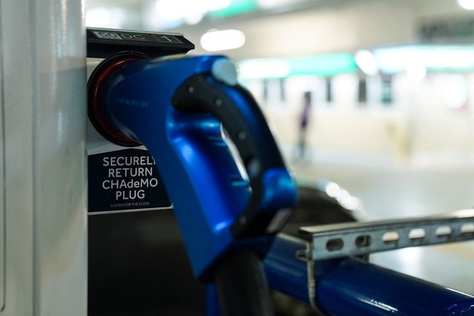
Q: Tell me if the red illuminated ring would slide into a 5cm opening without touching the sides.
A: No.
Q: From the image, estimate how long the black rubber grip at pixel x=242, y=136 really is. Reply in plain English.
A: Roughly 14.0cm.
Q: Tell me how wide the black rubber grip at pixel x=242, y=136 is. Reply in plain English.
A: The black rubber grip at pixel x=242, y=136: about 3.4cm.
Q: With the gripper opened to 18cm, will the black label plate fit between the fingers?
A: Yes.
